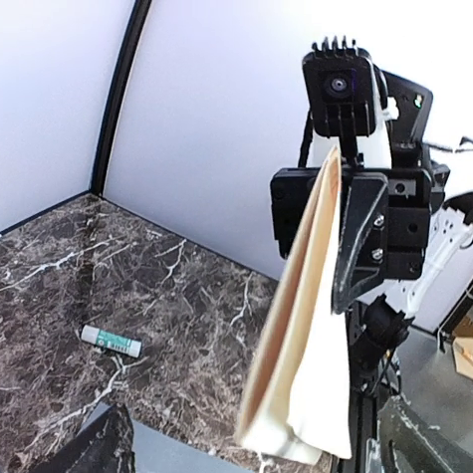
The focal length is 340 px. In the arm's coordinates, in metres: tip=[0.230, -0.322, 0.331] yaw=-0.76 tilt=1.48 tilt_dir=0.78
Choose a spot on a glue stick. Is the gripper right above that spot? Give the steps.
Glue stick: at (95, 336)
Where the gripper would land: below the image
Gap right in the image ≈ -0.135 m
Gap up in the image ≈ 0.267 m
Image right, in the arm's axes = (cos(yaw), sin(yaw)) = (cos(-0.76), sin(-0.76)) = (0.725, -0.689)
Image up, in the arm's axes = (-sin(yaw), cos(yaw)) = (0.689, 0.725)
Move = gap right · image right + gap up · image up = -0.135 · (0.725, -0.689) + 0.267 · (0.689, 0.725) = (0.086, 0.287) m
Target = tip + move = (0.230, -0.322) + (0.086, 0.287) = (0.316, -0.035) m
Length of the move = √(0.086² + 0.287²) = 0.300 m
Lined up (within 0.02 m)? 0.300 ≥ 0.02, so no
